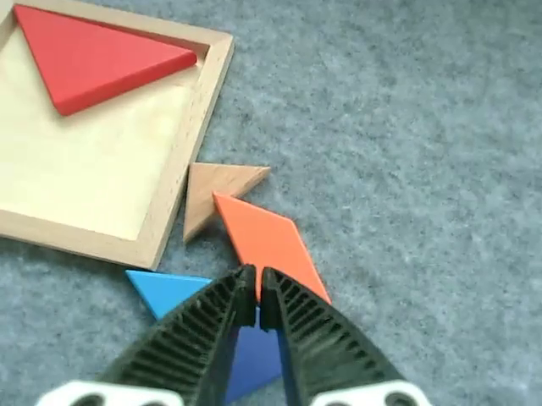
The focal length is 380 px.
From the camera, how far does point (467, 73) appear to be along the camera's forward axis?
202 millimetres

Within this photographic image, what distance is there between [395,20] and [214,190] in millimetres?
143

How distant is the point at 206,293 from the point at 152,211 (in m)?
0.063

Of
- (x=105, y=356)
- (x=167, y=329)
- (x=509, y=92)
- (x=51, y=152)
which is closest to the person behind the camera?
(x=167, y=329)

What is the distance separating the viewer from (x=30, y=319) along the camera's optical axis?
0.148 metres

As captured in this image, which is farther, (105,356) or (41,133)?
(41,133)

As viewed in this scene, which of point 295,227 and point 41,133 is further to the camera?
point 41,133

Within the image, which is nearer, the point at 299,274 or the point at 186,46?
the point at 299,274

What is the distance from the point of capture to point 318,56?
0.202m

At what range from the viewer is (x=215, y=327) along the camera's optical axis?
0.097 metres

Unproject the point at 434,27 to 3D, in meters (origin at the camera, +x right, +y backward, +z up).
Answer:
(0.084, -0.213, 0.098)

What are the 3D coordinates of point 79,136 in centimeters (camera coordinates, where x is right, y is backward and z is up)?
(-9.2, -17.4, 3.0)

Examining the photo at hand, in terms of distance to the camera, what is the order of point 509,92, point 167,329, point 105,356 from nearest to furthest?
point 167,329 < point 105,356 < point 509,92

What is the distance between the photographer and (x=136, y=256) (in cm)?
15.0

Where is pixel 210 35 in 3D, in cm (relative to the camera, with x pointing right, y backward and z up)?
(-3.5, -19.0, 8.4)

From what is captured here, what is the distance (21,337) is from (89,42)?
0.440 feet

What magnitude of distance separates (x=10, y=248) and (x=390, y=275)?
0.158 m

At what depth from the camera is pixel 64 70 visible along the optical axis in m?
0.177

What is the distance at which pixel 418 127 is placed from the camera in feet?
0.618

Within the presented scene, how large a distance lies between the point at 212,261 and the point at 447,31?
0.178m

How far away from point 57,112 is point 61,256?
0.070 meters

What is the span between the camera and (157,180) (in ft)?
0.551

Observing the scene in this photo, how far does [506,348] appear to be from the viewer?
153 millimetres
